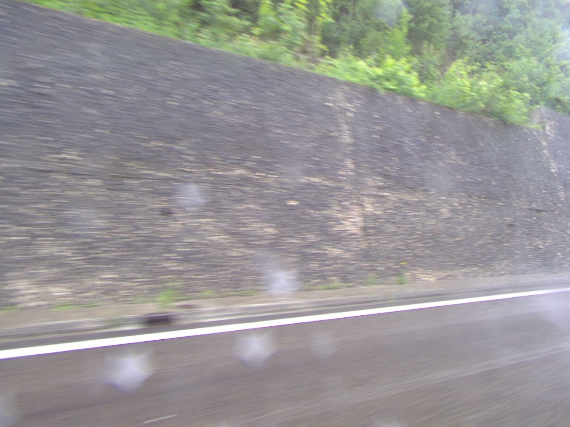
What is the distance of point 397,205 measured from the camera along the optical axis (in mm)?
10070

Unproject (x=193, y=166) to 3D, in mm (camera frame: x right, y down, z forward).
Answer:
(-1773, -882, 7542)

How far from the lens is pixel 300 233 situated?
326 inches

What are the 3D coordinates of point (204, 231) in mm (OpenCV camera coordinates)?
(-1518, 325, 7255)

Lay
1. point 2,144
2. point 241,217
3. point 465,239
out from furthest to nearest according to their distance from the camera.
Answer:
point 465,239 > point 241,217 > point 2,144

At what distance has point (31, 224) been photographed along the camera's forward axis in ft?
19.7

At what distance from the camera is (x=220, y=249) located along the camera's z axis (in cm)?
730

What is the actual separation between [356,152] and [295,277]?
375cm

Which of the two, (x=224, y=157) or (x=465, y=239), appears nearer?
(x=224, y=157)

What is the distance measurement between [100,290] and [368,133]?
7.30 metres

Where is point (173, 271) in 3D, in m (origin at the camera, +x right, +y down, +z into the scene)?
(-1.96, 0.98, 6.74)

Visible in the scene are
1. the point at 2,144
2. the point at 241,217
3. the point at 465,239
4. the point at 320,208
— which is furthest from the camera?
the point at 465,239

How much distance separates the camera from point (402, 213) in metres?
10.1

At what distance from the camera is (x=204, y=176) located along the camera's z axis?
764 cm

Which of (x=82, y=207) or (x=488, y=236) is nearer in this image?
(x=82, y=207)

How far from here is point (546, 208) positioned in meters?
13.7

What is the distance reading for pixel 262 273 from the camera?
7.60 m

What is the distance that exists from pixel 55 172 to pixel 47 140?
551 mm

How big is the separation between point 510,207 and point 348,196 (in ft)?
21.5

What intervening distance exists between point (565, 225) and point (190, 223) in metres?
13.8

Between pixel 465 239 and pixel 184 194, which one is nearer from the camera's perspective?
pixel 184 194

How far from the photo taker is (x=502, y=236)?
11976 millimetres

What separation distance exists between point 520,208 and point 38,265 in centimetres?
1344
